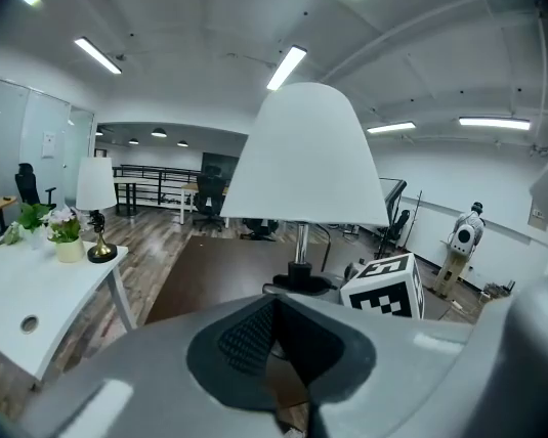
What's the camera depth reading for the point at [217, 287] (m)?
Looks like 0.47 metres.
Can you tell if the lamp at [301, 159] is closer to the camera than the point at [253, 105]?
yes
distance the lamp at [301, 159] and the point at [217, 287]
(Unit: m)
Estimated: 0.48 metres.
What's the depth to the point at [397, 229] (m)?
3.21 metres, roughly.
Tell me how far into the scene the point at [294, 77] sits, measured from the camera. (Unit: m)
2.40 metres or so.
